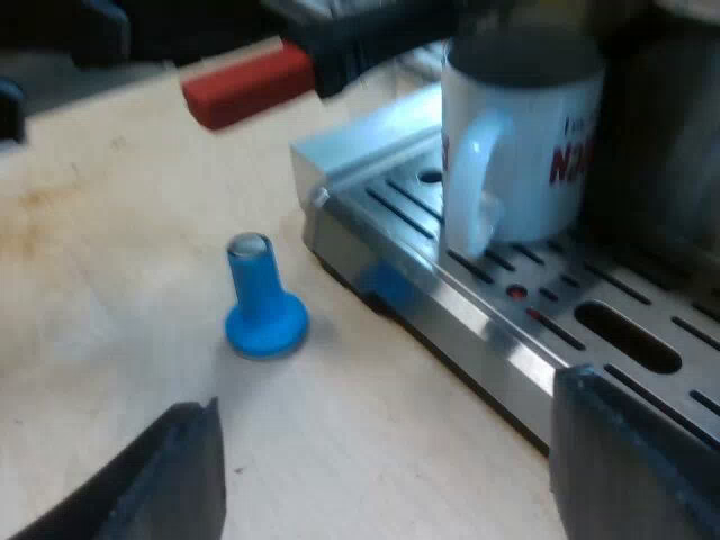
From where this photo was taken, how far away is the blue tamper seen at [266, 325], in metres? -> 0.401 metres.
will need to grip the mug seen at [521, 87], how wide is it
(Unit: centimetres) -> 7.6 centimetres.
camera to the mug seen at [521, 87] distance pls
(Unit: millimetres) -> 333 millimetres.
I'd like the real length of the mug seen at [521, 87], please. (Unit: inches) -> 4.4 inches.
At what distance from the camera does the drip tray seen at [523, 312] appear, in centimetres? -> 34.3 centimetres.
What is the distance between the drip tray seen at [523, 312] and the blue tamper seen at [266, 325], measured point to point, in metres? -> 0.149 metres.
